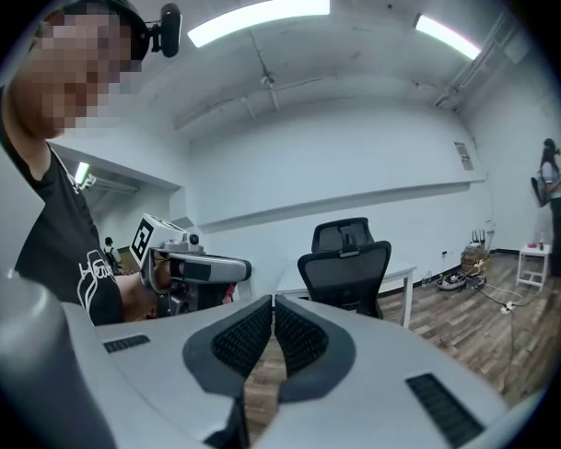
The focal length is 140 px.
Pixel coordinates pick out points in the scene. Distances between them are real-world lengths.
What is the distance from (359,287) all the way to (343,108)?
2.395 metres

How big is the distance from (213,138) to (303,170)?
1664 mm

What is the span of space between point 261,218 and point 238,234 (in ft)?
1.391

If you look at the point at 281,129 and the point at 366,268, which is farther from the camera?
the point at 281,129

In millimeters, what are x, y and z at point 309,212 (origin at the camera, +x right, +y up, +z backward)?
(388, 157, -1803)

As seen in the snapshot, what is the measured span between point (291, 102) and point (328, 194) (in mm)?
1601

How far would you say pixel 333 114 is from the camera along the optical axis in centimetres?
169.0

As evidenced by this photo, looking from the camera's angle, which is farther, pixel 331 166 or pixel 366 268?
pixel 331 166

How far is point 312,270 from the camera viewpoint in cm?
71.7

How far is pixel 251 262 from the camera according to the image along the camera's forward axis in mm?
1946

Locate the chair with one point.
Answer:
(346, 265)

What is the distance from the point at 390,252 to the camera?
643 millimetres

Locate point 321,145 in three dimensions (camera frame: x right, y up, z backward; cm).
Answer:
(56.9, 107.8, -171.1)

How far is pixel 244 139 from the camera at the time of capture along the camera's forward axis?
1.914m

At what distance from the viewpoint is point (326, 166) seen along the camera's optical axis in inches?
66.69

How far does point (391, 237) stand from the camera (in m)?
1.604

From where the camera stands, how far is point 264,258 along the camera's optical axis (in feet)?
6.269
